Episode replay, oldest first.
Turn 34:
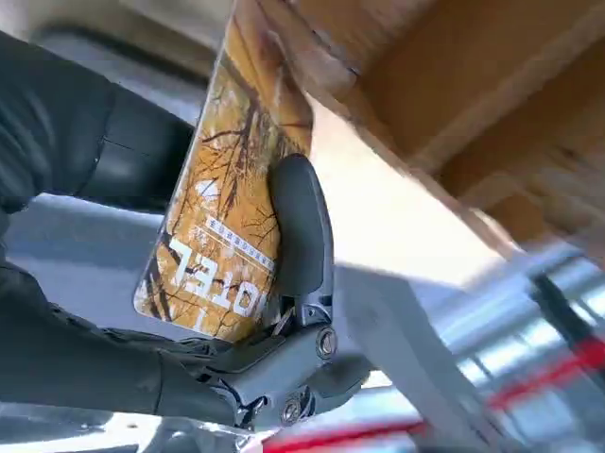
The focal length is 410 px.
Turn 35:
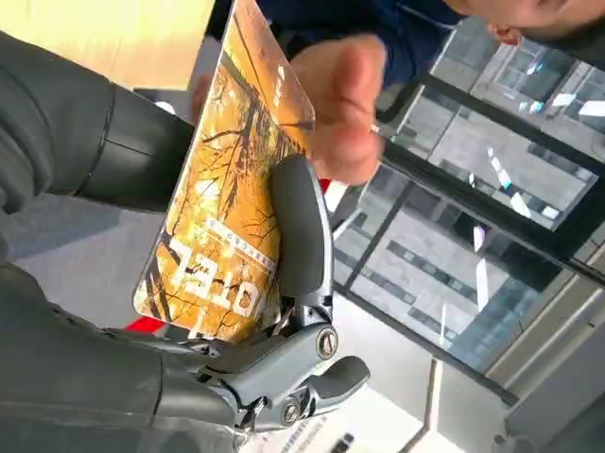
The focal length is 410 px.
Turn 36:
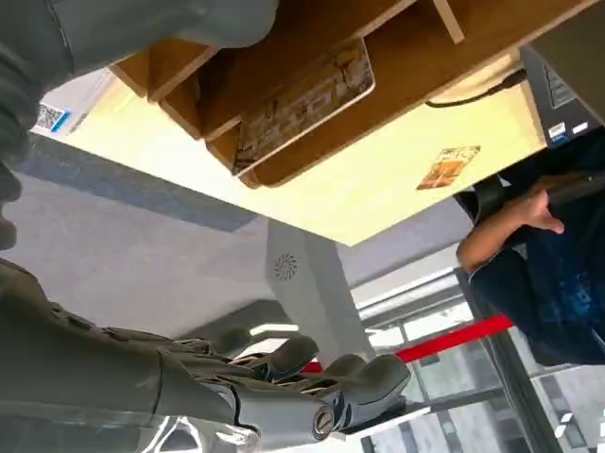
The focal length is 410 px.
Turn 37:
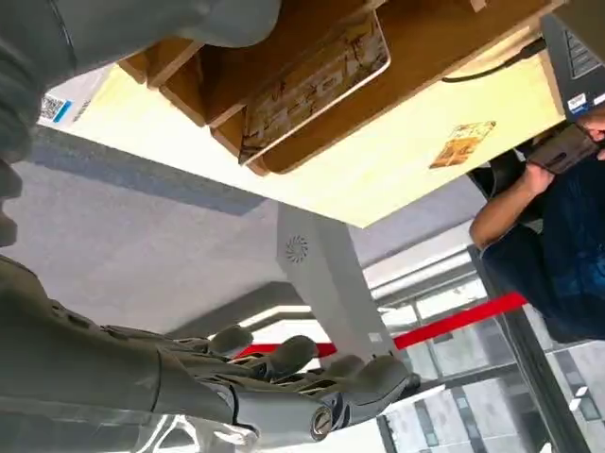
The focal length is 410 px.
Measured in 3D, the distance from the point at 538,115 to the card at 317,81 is 422 mm.
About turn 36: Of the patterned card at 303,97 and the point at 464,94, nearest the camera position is the patterned card at 303,97.
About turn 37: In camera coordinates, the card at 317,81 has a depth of 130 mm.
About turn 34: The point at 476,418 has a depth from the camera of 1083 mm.
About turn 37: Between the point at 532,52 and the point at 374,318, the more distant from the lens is the point at 374,318.
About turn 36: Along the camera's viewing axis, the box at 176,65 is 156 mm out.
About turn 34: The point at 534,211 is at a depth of 133 mm.
